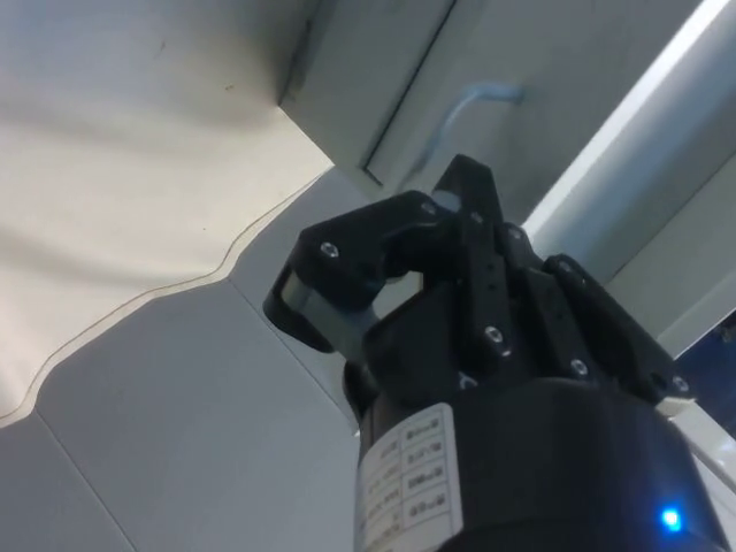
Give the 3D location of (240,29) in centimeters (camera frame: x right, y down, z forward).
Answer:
(-8.8, -17.6, 47.6)

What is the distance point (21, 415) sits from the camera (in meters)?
0.61

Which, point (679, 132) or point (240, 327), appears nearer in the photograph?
point (679, 132)

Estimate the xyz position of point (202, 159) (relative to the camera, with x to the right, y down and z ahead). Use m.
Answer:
(-0.133, -0.103, 0.555)

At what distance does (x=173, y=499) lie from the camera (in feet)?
3.85

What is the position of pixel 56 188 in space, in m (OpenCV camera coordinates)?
(-0.208, -0.067, 0.466)

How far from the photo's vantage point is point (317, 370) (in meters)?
1.25

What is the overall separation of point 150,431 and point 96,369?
0.504 feet

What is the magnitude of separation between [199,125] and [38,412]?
2.964 ft

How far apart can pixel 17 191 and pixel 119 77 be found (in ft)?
0.32

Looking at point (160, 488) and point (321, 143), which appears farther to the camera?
point (160, 488)

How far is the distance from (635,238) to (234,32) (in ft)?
0.98

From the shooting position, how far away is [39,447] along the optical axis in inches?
47.39

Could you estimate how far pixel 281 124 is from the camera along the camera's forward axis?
0.59 m

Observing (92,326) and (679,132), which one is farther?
(92,326)

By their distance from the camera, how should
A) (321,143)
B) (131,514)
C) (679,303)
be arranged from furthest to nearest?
(131,514) → (321,143) → (679,303)

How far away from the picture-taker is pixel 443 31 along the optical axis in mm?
452

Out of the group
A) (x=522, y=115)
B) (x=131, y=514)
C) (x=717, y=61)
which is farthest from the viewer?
(x=131, y=514)

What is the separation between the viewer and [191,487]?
1182 mm

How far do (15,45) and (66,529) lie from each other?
3.273 ft

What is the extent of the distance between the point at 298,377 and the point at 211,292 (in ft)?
0.77

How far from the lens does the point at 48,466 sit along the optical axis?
1.19m

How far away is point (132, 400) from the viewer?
1.23 meters
